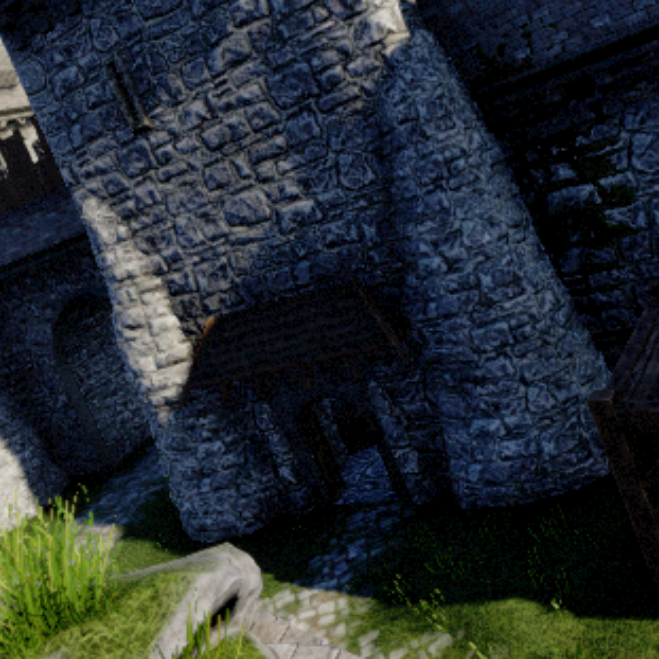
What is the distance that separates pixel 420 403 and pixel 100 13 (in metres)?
11.3

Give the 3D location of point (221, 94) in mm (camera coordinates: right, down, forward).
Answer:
(-2338, -5087, 14007)

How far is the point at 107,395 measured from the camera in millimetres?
26662

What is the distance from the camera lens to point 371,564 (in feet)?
47.3

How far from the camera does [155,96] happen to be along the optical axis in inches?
581

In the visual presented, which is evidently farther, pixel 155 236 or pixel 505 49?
pixel 155 236

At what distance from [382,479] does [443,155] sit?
28.5ft

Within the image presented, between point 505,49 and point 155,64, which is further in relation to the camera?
point 155,64

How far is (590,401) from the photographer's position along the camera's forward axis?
924 cm

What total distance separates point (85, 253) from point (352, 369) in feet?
39.2

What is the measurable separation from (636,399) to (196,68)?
10.7 meters

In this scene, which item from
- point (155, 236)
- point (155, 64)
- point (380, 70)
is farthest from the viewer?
point (155, 236)

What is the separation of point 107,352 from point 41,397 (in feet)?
9.26

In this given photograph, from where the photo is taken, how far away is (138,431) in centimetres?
2768

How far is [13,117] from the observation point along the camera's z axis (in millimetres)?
27200

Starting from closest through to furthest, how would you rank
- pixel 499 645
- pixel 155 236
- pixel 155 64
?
1. pixel 499 645
2. pixel 155 64
3. pixel 155 236

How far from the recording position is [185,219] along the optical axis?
51.9ft

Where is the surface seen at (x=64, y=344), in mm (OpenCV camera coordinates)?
(-9666, 407, 25154)

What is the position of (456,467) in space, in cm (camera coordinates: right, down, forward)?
(260, 271, 1452)

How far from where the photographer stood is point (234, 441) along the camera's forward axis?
58.2ft

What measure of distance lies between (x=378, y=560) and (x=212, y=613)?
32.1 ft

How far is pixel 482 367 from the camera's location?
13.2 meters

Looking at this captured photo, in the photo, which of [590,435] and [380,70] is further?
[590,435]
